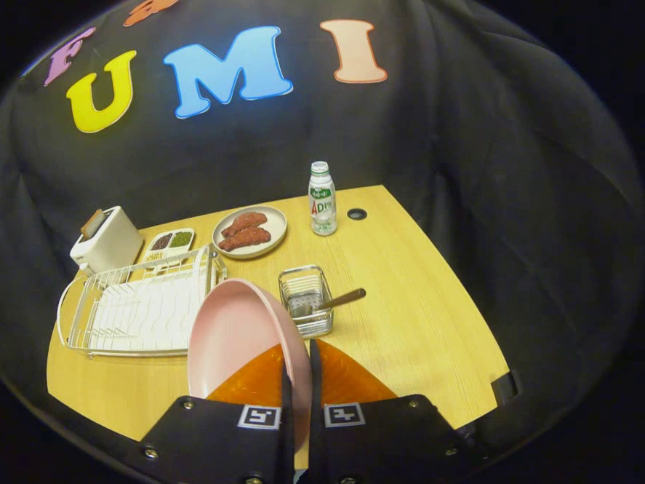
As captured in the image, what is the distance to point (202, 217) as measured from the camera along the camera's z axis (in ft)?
2.375

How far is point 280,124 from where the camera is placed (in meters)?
0.606

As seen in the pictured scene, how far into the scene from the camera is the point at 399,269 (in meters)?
0.488

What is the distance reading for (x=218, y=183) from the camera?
0.691 metres

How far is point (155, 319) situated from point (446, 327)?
58.2 cm

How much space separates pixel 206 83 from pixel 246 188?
0.415 m

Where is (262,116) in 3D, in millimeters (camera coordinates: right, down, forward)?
(-161, -414, 576)

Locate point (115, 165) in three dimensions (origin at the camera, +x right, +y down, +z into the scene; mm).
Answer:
(-669, -300, 522)

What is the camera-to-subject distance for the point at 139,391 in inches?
9.93

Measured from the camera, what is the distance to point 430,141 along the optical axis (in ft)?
2.390

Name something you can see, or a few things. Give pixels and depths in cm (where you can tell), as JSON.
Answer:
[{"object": "white toaster", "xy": [107, 240], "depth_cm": 44.8}, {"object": "spoon", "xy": [333, 302]}, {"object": "small two-part dish", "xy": [171, 242], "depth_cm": 59.7}, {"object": "white wire dish rack", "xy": [140, 312]}, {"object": "pink plate", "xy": [238, 337], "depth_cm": 19.7}, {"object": "small wire basket", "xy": [305, 300]}]

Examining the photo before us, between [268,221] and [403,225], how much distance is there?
371 mm

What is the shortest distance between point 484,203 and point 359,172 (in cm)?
43.8

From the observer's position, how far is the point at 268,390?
81 mm

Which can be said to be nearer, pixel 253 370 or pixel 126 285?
pixel 253 370

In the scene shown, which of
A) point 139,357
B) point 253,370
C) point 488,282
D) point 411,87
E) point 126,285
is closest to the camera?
point 253,370

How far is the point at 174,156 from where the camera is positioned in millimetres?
586

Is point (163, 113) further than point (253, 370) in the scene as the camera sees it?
Yes
